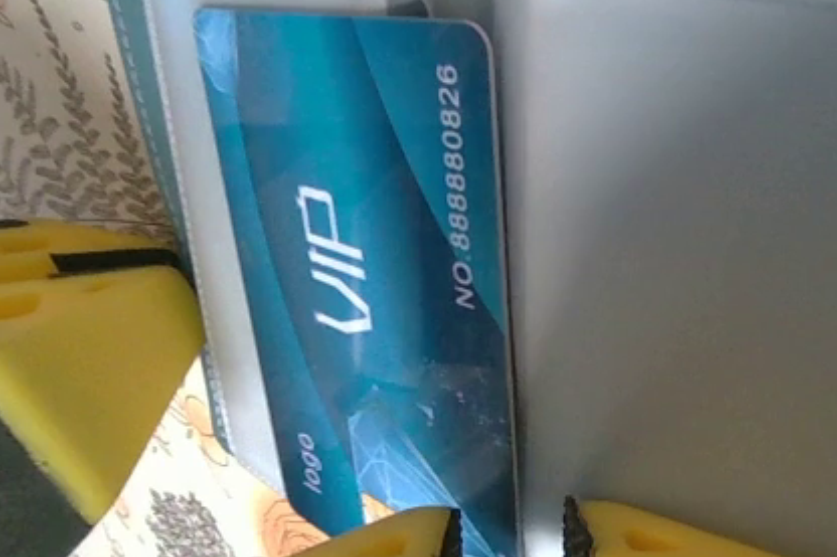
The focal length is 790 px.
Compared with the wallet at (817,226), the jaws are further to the left in the image.
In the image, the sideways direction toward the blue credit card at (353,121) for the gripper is left.
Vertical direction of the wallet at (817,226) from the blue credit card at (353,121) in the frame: down
